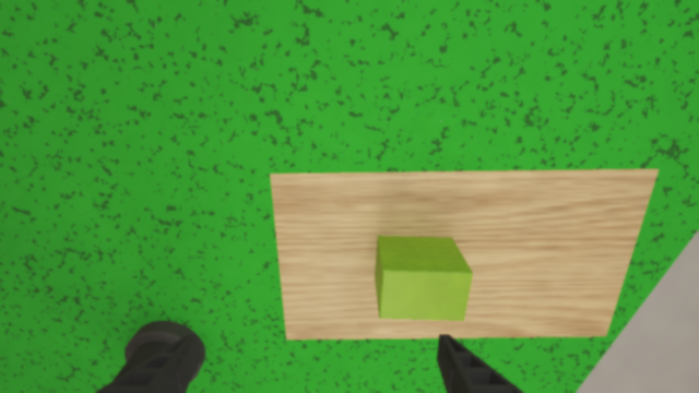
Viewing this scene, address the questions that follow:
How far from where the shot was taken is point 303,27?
0.303m

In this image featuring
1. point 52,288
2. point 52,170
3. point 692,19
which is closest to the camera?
point 692,19

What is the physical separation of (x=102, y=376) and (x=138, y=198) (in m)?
0.268

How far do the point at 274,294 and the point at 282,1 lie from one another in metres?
0.302

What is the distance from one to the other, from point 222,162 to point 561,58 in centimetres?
33.3

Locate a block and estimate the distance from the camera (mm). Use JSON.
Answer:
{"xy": [421, 278], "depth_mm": 312}

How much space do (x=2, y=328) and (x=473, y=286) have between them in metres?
0.568

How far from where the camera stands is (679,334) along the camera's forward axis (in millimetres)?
1516

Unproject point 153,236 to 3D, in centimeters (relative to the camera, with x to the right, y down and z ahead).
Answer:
(-21.3, 4.3, 37.7)

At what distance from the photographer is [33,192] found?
1.178ft

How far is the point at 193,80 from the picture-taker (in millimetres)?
319

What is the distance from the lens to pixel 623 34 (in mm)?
305

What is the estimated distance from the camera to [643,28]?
0.303m

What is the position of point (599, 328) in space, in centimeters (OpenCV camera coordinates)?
(30.2, 15.9, 41.9)

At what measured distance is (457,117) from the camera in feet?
1.085

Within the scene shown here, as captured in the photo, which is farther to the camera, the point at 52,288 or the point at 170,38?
the point at 52,288

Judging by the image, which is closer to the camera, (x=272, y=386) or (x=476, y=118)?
(x=476, y=118)

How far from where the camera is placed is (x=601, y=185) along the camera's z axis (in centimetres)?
35.4
